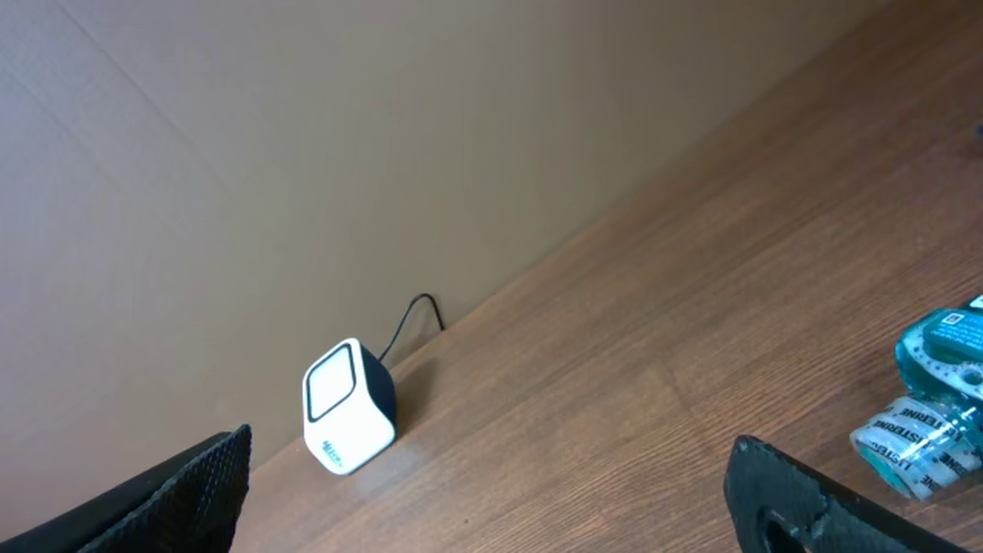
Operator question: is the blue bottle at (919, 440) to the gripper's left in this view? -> nope
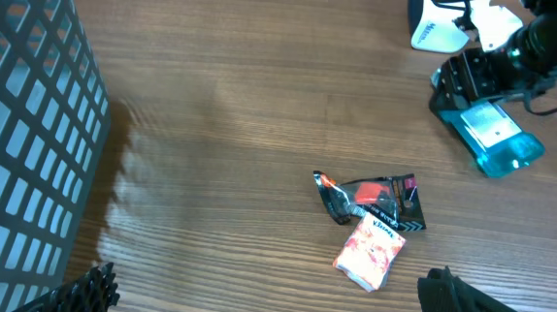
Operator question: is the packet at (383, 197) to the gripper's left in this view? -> nope
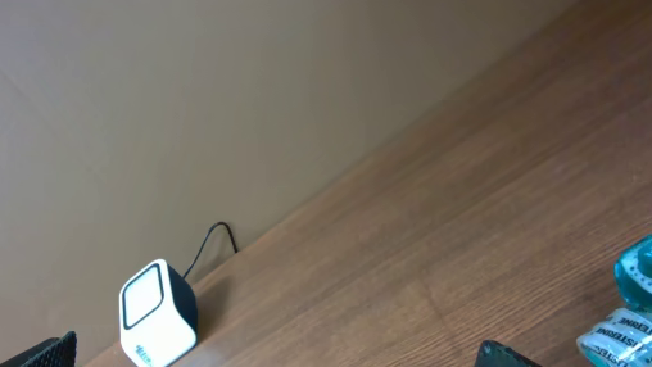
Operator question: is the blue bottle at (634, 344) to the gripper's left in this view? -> nope
